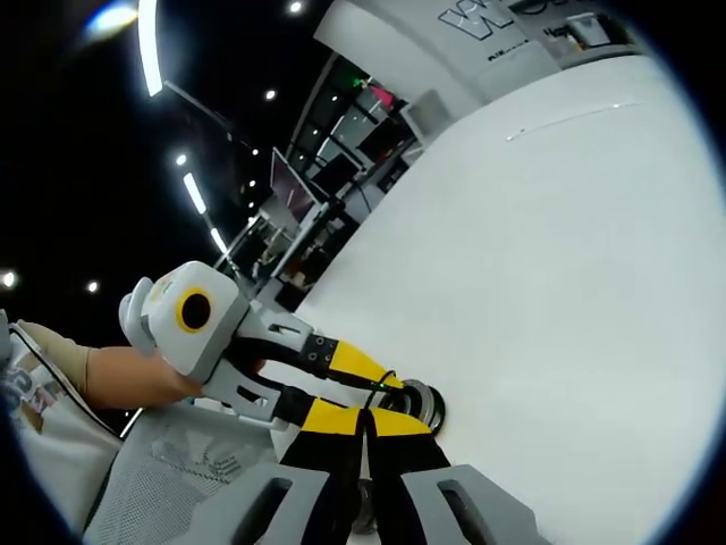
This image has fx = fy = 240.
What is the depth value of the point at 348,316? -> 33 cm
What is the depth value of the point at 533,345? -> 11 cm
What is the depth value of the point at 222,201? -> 332 cm
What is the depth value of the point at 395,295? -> 27 cm
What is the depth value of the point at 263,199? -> 450 cm
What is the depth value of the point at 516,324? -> 13 cm
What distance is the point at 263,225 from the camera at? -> 454 cm
